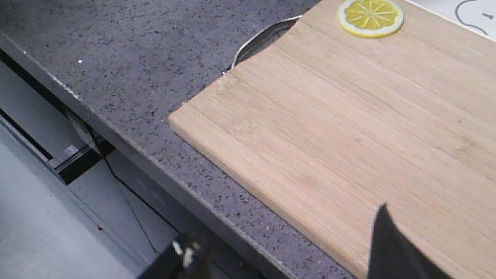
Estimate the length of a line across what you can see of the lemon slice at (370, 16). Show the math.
Real size ~ 5.8 cm
Opposite edges: (338, 16), (403, 16)
Size in pixels = 403 - 338 = 65 px
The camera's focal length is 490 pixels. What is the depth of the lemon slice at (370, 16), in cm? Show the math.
Depth = focal length * real size / size in pixels = 490 * 5.8 / 65 = 43.7 cm
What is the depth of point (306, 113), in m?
0.373
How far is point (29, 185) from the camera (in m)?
1.353
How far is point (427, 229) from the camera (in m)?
0.310
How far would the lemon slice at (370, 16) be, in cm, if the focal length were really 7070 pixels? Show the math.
Depth = focal length * real size / size in pixels = 7070 * 5.8 / 65 = 630.9 cm
